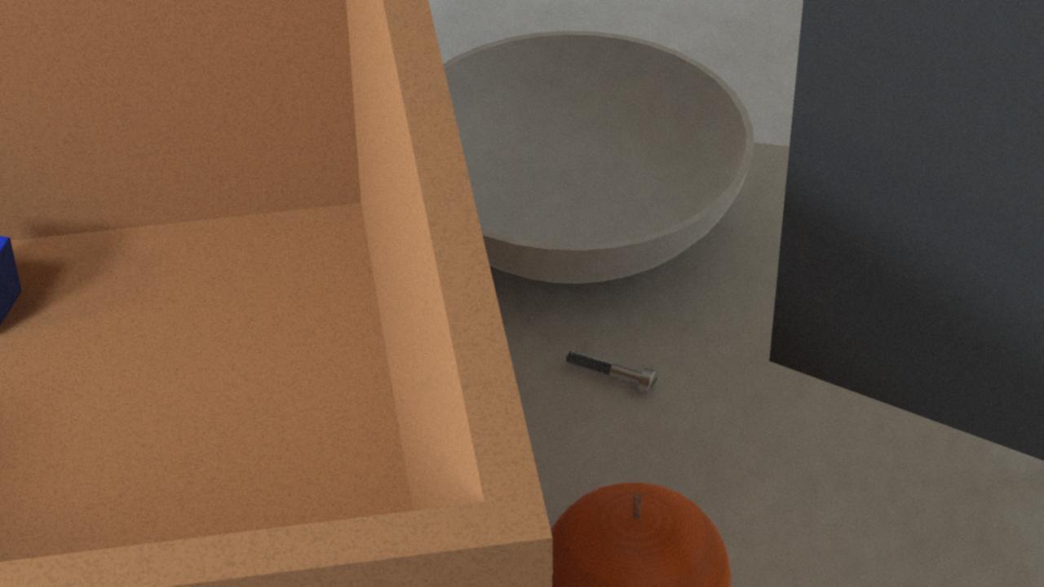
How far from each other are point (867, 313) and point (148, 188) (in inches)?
13.62

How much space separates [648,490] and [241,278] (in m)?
0.230

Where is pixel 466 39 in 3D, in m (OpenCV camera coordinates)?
(-0.058, -0.266, 2.237)

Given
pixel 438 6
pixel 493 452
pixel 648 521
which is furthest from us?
pixel 438 6

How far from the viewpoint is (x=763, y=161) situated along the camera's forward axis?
0.907 metres

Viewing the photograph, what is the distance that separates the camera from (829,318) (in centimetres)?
63.7

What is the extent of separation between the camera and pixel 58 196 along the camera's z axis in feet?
2.807

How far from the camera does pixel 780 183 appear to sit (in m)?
0.895

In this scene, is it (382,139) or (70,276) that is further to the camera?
(70,276)

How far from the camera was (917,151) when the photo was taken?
0.583 meters

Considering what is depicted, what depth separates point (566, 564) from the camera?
676mm

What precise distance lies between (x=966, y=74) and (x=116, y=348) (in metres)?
0.382

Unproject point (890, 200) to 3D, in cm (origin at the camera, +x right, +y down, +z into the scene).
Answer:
(10.3, -2.6, 59.9)

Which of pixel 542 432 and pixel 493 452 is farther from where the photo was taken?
pixel 542 432

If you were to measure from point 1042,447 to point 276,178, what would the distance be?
361mm

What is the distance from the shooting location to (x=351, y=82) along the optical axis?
842 millimetres

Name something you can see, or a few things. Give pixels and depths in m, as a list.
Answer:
- bolt [617,371]: 0.801 m

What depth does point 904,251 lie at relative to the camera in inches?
23.89
